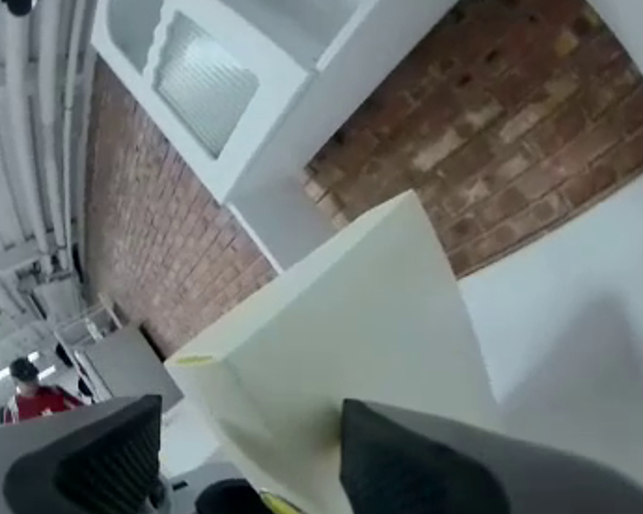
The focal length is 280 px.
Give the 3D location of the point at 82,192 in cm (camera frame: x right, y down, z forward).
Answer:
(-185.0, -54.2, 169.8)

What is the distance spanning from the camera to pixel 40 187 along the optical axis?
1.52 metres

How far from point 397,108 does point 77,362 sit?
9.390 feet

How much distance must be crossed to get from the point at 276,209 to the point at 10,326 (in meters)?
5.05

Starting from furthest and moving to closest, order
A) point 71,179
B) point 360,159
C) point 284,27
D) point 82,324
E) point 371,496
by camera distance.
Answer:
point 82,324, point 71,179, point 360,159, point 284,27, point 371,496

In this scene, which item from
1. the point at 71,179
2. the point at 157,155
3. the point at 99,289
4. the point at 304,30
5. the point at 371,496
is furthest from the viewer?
the point at 99,289

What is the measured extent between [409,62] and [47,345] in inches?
242.06

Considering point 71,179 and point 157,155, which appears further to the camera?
point 71,179

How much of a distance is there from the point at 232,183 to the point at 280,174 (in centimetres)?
15.8

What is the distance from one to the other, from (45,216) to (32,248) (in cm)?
60.4

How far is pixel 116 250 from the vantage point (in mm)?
1721

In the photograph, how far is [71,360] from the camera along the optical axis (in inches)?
71.84

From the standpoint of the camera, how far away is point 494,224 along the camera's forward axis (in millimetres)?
602

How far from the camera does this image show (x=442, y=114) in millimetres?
560

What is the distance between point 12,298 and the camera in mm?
2251

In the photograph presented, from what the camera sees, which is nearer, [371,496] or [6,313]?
[371,496]

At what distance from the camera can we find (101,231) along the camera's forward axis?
1756mm

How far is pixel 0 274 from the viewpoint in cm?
163.8

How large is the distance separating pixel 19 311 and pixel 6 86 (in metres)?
3.79

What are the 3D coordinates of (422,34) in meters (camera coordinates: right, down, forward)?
(0.199, -0.390, 0.441)

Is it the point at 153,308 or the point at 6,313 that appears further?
the point at 6,313

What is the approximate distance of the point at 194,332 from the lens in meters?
1.54

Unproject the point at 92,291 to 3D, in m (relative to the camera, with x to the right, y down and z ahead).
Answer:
(-2.835, 0.436, 2.772)
